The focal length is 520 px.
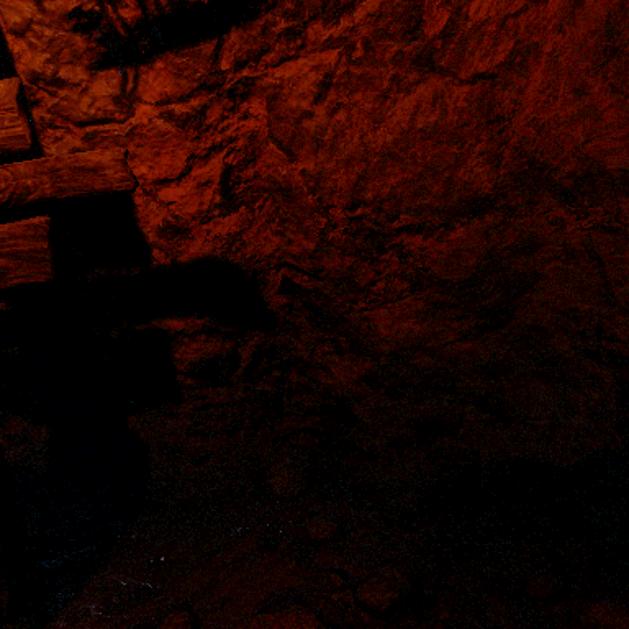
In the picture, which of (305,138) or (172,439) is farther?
(172,439)

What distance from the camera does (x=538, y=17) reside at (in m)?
1.88

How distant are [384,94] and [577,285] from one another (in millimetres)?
1254

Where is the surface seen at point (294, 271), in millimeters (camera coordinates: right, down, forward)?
(-98, -223, 2537)

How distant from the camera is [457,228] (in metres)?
2.21

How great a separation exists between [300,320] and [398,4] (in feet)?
4.86

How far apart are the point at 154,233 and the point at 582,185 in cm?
192

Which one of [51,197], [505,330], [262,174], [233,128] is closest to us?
[51,197]

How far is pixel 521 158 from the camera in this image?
6.96 ft

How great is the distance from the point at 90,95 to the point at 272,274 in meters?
1.13

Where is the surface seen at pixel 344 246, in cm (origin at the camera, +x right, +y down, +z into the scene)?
(14, -31, 231)

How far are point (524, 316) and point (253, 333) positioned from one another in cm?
131

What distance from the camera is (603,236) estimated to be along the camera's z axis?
7.57ft

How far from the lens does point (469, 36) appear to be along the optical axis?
6.19ft

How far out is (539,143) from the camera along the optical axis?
83.4 inches

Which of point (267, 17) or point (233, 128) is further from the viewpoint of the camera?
point (233, 128)

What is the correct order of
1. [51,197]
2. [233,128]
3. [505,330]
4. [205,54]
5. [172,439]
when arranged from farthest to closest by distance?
[172,439]
[505,330]
[233,128]
[205,54]
[51,197]

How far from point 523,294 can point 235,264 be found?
1351mm

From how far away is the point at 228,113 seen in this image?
2.14m

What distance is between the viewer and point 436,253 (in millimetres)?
2286

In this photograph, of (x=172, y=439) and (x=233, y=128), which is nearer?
(x=233, y=128)

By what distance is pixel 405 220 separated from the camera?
2.26 metres

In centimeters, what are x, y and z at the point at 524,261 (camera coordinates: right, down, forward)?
(95, -25, 236)
